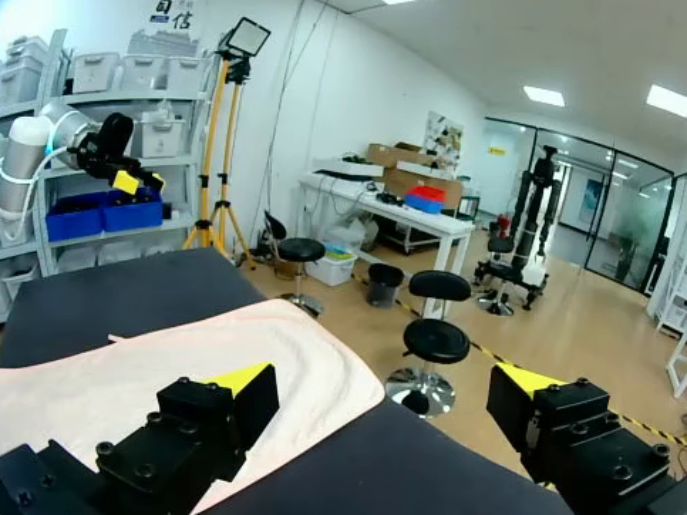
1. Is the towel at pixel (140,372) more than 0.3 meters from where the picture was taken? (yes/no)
yes
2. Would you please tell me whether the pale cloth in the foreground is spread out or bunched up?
The pale cloth is spread out mostly flat.
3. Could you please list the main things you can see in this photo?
I can see black gripper jaws with yellow tips, a pale cloth on a dark table, round black stools, a white desk with boxes, shelves of bins, a yellow tripod with a light, and another robot arm.
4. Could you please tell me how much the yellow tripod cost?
I'm sorry, but I can't tell its price from a photo.
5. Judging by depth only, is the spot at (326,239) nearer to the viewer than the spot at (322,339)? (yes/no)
no
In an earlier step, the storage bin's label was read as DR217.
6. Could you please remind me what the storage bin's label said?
The storage bin's label was read as DR217.
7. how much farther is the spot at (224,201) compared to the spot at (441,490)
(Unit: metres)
The gap is 1.65 meters.
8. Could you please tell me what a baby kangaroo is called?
A joey.
